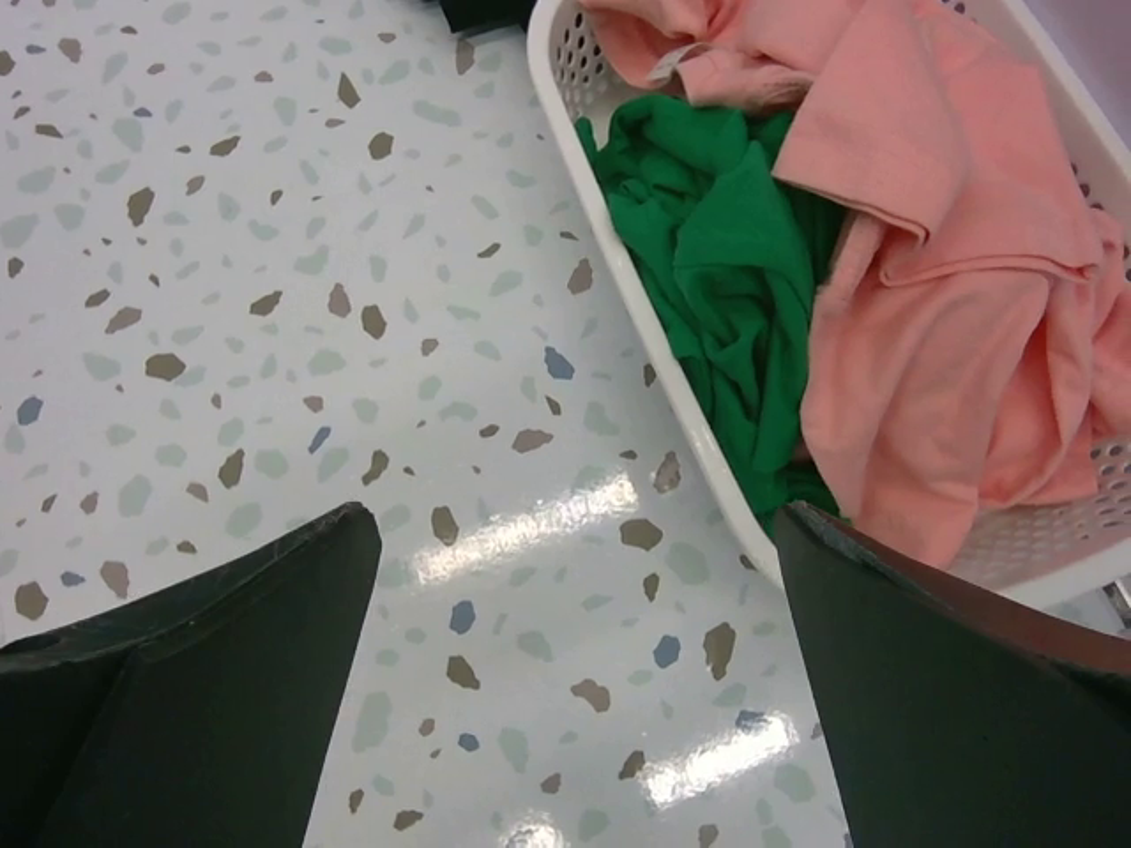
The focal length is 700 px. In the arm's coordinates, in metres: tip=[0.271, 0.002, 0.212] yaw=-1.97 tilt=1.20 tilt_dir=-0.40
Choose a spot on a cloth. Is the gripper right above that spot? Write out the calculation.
Cloth: at (732, 246)
Going straight down, the gripper lands at: (577, 602)
Error right in the image ≈ 0.056 m
Error up in the image ≈ 0.112 m
Image right, in the arm's axes = (cos(yaw), sin(yaw)) = (cos(-1.97), sin(-1.97)) = (-0.389, -0.921)
Image up, in the arm's axes = (-sin(yaw), cos(yaw)) = (0.921, -0.389)
Move = error right · image right + error up · image up = 0.056 · (-0.389, -0.921) + 0.112 · (0.921, -0.389) = (0.081, -0.095) m
Goal = tip + move = (0.271, 0.002) + (0.081, -0.095) = (0.352, -0.093) m
Length of the move = √(0.081² + (-0.095)²) = 0.125 m
Lined up (within 0.02 m)? 0.125 ≥ 0.02, so no
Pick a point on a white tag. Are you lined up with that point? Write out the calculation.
White tag: at (668, 60)
Going straight down, the gripper lands at: (577, 602)
Error right in the image ≈ 0.045 m
Error up in the image ≈ 0.256 m
Image right, in the arm's axes = (cos(yaw), sin(yaw)) = (cos(-1.97), sin(-1.97)) = (-0.389, -0.921)
Image up, in the arm's axes = (-sin(yaw), cos(yaw)) = (0.921, -0.389)
Move = error right · image right + error up · image up = 0.045 · (-0.389, -0.921) + 0.256 · (0.921, -0.389) = (0.218, -0.141) m
Goal = tip + move = (0.271, 0.002) + (0.218, -0.141) = (0.489, -0.139) m
Length of the move = √(0.218² + (-0.141)²) = 0.260 m
Lined up (within 0.02 m)? 0.260 ≥ 0.02, so no
